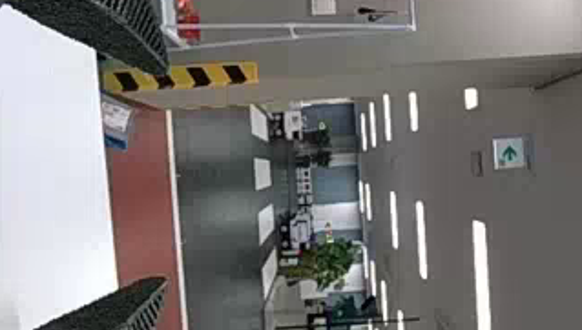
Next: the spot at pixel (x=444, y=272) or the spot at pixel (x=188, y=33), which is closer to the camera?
The spot at pixel (x=188, y=33)
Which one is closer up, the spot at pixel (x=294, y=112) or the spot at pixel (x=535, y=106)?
The spot at pixel (x=535, y=106)
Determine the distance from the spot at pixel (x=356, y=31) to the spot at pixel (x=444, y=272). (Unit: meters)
About 4.34 m
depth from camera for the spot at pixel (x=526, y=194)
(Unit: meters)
About 2.97 m
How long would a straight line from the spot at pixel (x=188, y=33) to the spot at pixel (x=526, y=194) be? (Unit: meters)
About 2.71 m
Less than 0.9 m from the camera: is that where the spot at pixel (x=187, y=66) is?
No
